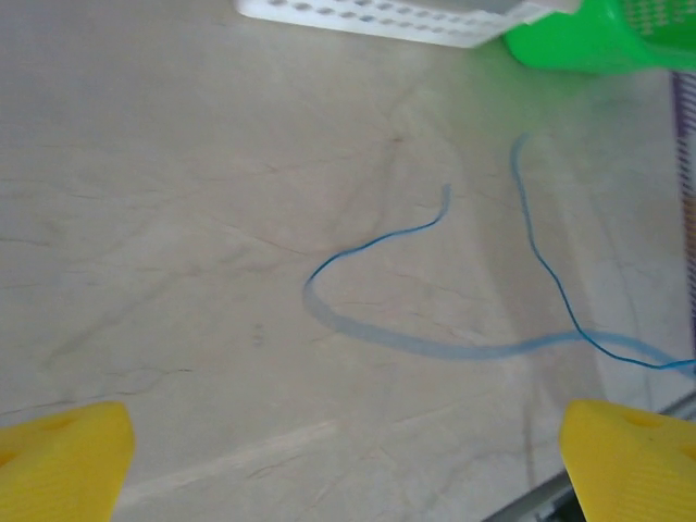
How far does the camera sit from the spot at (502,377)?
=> 33.5 centimeters
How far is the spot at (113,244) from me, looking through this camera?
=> 19.2 centimeters
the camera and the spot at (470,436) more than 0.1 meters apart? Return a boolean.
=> true
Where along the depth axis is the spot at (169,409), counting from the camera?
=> 20.1 centimeters
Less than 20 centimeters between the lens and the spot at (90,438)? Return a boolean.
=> true
